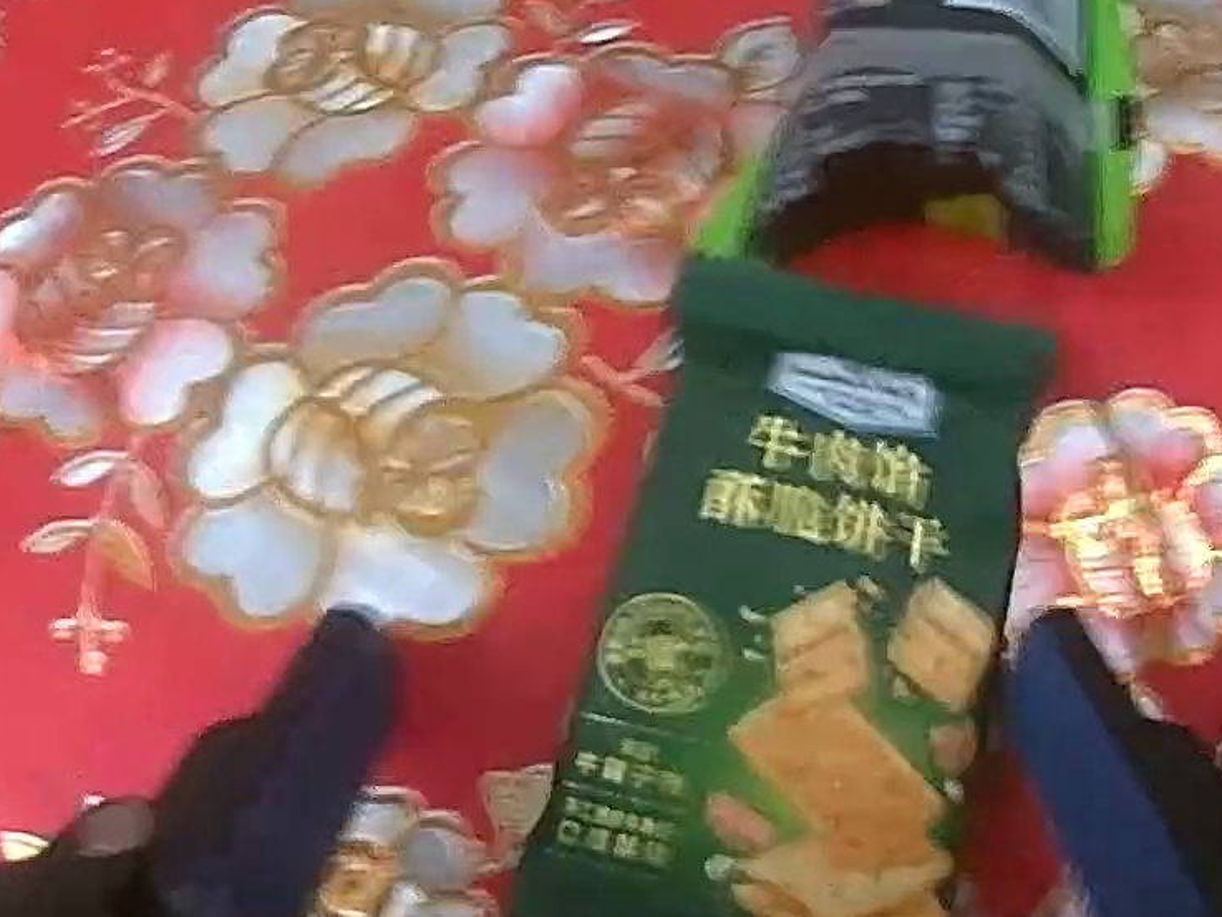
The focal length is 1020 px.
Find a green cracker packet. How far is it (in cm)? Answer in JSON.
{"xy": [743, 839], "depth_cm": 10.4}
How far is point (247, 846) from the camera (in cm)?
7.2
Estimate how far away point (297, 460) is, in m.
0.131
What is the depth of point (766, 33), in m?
0.175
